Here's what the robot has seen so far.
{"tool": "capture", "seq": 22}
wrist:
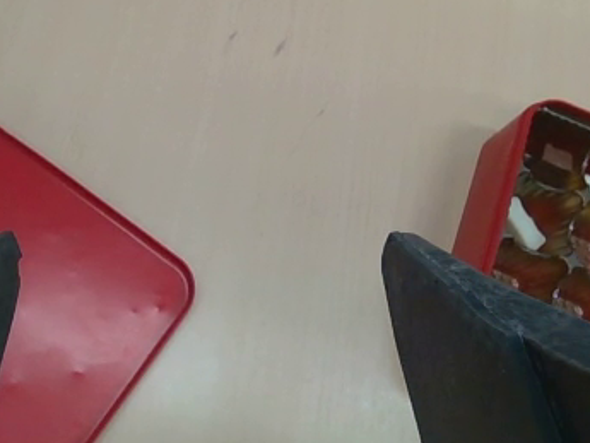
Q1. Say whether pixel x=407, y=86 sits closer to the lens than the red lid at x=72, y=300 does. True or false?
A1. false

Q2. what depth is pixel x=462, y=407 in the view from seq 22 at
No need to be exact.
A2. It's 11 centimeters away.

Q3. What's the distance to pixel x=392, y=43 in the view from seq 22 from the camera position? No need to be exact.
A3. The camera is 46 centimeters from pixel x=392, y=43 in the view from seq 22.

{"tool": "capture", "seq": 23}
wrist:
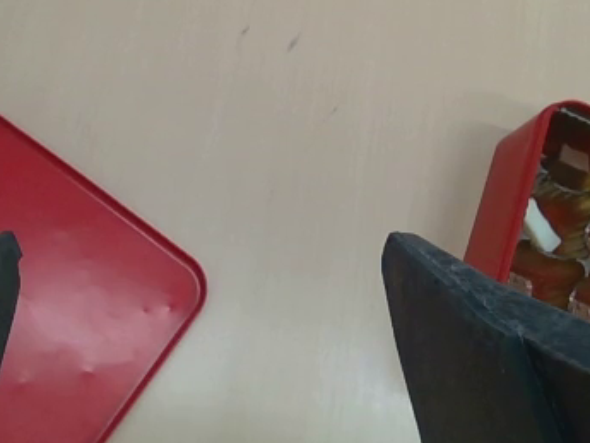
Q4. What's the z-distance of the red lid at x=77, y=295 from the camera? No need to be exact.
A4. About 38 centimeters.

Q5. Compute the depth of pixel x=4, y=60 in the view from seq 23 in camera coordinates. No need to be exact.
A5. 40 centimeters or so.

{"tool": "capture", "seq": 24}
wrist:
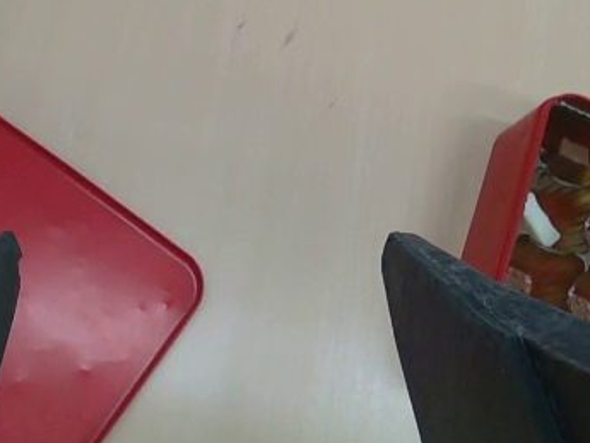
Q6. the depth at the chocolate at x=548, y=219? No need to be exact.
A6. The depth is 42 centimeters.

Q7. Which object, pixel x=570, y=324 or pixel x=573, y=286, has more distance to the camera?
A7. It would be pixel x=573, y=286.

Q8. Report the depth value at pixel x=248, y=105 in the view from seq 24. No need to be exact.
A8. Depth: 42 centimeters.

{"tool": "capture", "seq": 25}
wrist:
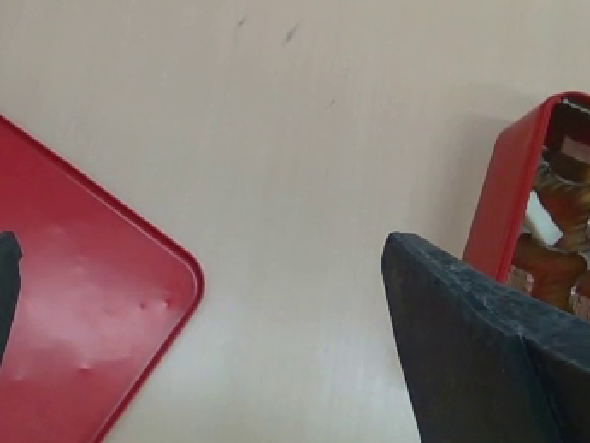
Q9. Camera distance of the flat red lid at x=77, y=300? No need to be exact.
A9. It's 37 centimeters away.

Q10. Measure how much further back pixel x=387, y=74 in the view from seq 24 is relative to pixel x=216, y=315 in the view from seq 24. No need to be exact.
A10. 6 centimeters behind.

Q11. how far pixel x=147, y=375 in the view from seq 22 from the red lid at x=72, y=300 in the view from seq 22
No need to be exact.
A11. Estimated: 6 centimeters.

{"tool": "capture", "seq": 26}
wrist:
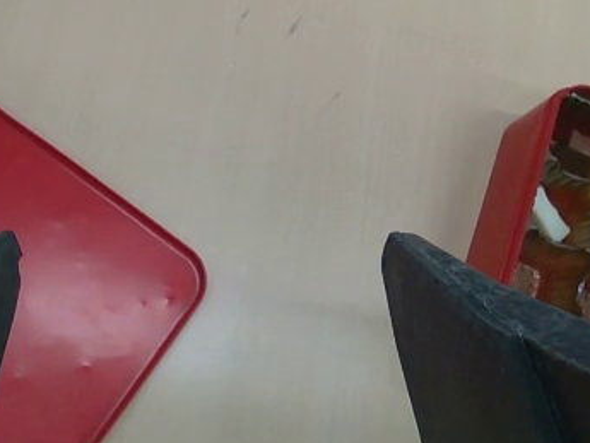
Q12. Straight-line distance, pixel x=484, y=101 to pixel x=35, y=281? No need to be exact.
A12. Close to 30 centimeters.

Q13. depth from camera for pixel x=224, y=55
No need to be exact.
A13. About 42 centimeters from the camera.

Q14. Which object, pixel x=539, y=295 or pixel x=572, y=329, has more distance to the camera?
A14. The more distant is pixel x=539, y=295.

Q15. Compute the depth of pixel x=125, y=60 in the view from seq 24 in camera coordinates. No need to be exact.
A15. That's 41 centimeters.

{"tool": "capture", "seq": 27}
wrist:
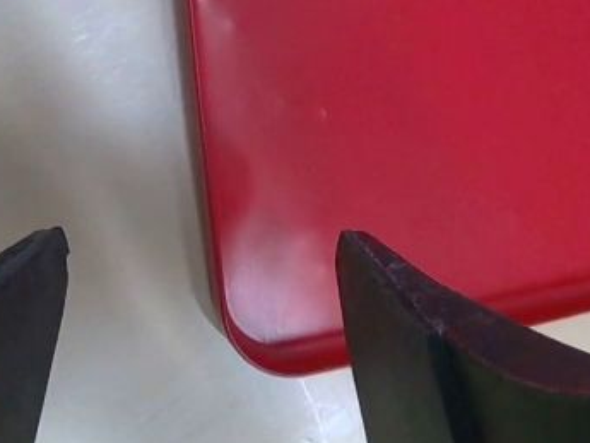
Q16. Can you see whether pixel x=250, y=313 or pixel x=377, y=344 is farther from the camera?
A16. That's pixel x=250, y=313.

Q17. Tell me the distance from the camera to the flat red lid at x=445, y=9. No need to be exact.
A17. Its depth is about 19 centimeters.

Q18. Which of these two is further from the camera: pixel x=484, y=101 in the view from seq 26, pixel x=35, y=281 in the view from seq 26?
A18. The farther one is pixel x=484, y=101 in the view from seq 26.

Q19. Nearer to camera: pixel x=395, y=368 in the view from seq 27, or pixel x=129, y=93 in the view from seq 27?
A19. Looks like pixel x=395, y=368 in the view from seq 27.

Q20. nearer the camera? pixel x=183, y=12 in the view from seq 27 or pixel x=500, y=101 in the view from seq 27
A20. Pixel x=183, y=12 in the view from seq 27, by the look of it.

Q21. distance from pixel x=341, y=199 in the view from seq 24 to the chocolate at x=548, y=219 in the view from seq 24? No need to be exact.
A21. Best guess: 12 centimeters.

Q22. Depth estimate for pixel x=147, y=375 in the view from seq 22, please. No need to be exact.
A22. It's roughly 38 centimeters from the lens.

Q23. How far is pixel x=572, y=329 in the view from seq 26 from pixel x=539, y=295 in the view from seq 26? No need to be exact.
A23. Around 33 centimeters, point to point.

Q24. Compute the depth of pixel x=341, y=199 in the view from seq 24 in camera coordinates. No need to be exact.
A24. It's 42 centimeters away.

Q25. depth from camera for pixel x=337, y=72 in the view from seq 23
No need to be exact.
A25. Approximately 45 centimeters.

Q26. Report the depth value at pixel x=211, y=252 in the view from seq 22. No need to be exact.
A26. That's 40 centimeters.

